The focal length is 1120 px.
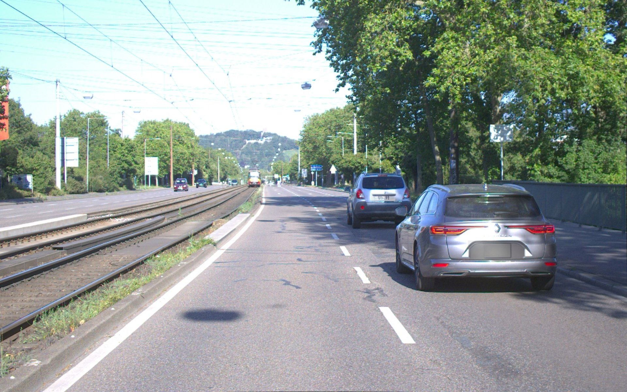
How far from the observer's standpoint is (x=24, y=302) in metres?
15.5

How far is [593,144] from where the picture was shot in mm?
47548

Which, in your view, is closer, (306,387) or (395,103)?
(306,387)

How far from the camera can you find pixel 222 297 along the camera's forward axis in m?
14.1

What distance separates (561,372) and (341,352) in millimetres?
1946

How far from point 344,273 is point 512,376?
934 cm

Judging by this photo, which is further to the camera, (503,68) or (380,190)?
(503,68)

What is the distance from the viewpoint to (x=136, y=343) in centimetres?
1026

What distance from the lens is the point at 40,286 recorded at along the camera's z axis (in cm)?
1751

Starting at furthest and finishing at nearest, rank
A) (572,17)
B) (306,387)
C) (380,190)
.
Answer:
(572,17)
(380,190)
(306,387)

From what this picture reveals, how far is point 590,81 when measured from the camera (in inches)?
1676

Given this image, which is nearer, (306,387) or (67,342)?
(306,387)

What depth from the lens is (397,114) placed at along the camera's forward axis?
242 ft

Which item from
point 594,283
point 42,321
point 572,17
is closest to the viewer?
point 42,321

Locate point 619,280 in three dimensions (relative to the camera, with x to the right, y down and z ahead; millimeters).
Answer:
(4381, 1243, 15924)

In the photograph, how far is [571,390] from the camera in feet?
27.0

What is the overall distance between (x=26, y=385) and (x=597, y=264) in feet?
41.9

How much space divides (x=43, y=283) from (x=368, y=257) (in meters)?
6.79

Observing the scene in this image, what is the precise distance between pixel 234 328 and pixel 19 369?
268 centimetres

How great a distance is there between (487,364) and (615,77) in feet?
118

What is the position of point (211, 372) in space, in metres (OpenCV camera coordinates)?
(-0.79, 1.41, 8.82)

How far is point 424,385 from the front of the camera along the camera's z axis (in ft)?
27.4

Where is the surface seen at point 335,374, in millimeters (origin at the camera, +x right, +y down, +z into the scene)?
(192, 1420, 8770)
